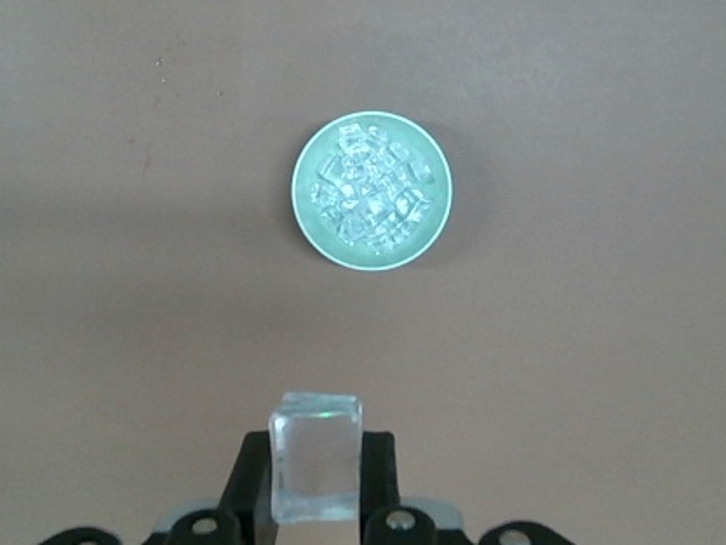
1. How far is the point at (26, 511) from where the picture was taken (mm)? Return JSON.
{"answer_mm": 692}
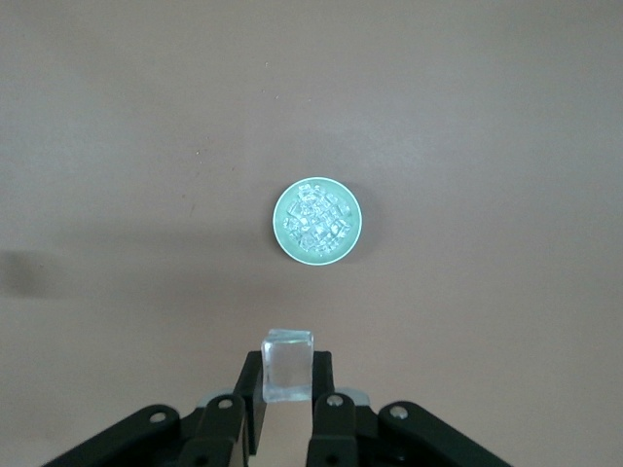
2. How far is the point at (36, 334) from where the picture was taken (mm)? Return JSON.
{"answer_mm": 658}
